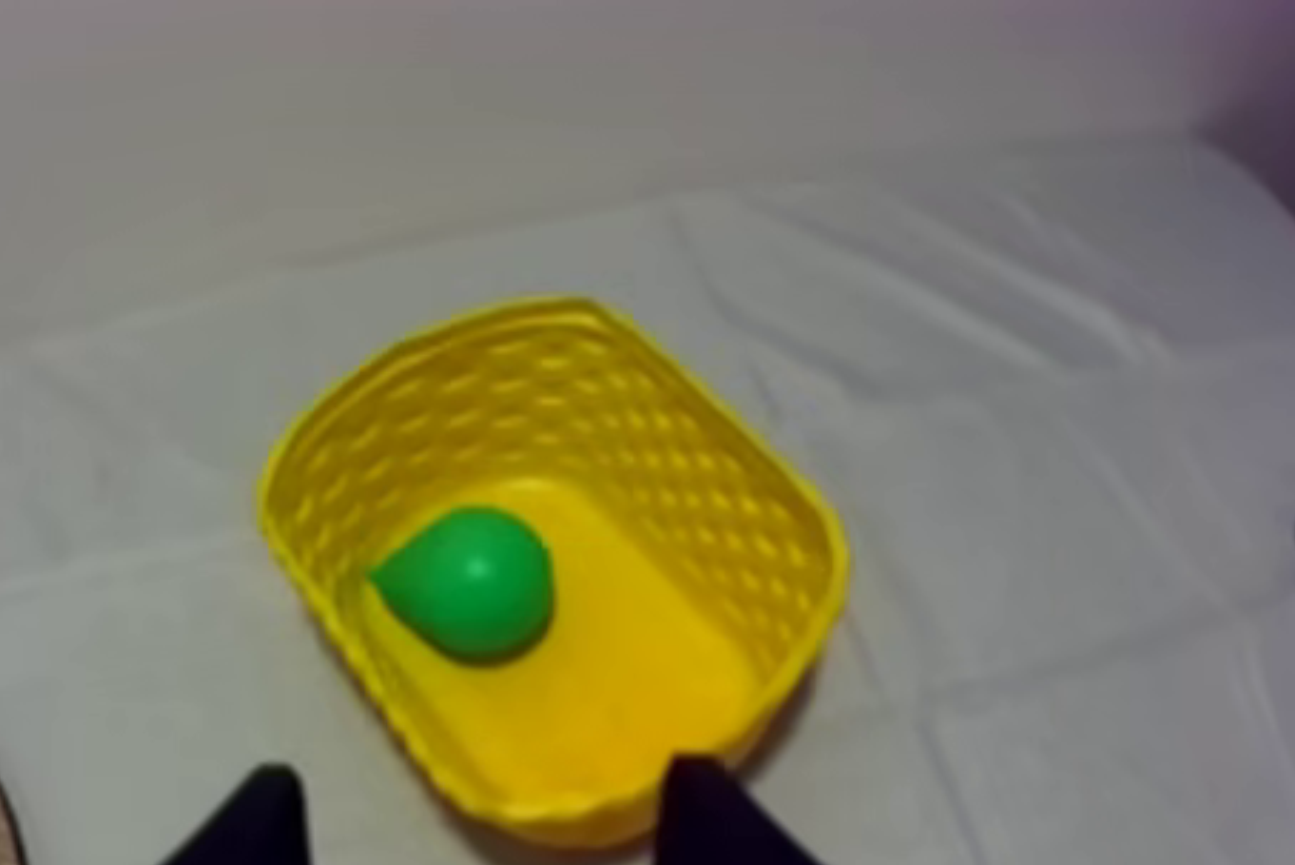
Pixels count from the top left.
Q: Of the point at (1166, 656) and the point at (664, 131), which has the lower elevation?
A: The point at (1166, 656)
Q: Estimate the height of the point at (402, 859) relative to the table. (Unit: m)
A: 0.000 m
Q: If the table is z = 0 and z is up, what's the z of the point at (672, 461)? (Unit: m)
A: 0.056 m
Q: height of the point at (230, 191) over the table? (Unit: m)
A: 0.059 m
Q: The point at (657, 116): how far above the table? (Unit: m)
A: 0.054 m
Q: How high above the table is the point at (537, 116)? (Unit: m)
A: 0.066 m
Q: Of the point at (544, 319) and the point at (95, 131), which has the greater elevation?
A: The point at (95, 131)
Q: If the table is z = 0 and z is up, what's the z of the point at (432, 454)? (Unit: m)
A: 0.041 m
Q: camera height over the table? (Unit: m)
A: 0.441 m
